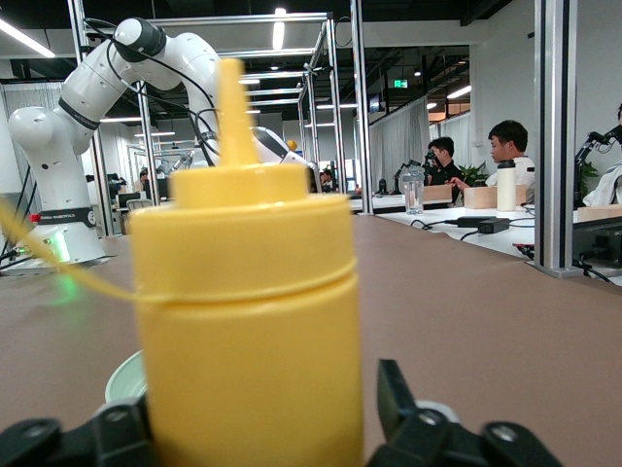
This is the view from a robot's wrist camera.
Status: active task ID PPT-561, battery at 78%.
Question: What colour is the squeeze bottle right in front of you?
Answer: The squeeze bottle is yellow.

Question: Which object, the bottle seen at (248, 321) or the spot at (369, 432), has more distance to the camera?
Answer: The spot at (369, 432)

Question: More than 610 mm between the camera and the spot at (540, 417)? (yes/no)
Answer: No

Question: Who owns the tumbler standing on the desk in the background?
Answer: I can't tell who owns it from this photo.

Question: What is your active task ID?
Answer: My active task ID is PPT-561.

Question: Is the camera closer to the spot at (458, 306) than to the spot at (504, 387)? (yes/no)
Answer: No

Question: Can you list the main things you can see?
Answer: Squeeze bottle, robot arm, metal frame, desks, people, cables, ceiling lights

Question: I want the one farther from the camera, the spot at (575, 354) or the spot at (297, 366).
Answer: The spot at (575, 354)

